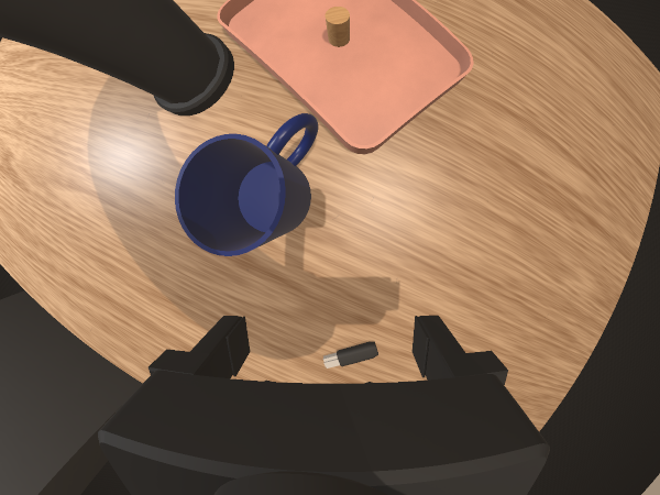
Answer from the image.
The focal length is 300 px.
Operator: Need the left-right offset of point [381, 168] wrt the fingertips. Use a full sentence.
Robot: The side-to-side move that centers the gripper on point [381, 168] is 0.041 metres to the right.
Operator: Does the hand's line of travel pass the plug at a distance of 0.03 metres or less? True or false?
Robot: False.
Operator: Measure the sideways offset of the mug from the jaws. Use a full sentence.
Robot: Centering the tool tip on the mug calls for a sideways translation of 0.085 metres to the left.
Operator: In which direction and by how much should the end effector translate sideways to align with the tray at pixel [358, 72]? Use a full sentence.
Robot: Lining my fingers up with the tray takes a sideways move of 0.020 metres to the right.
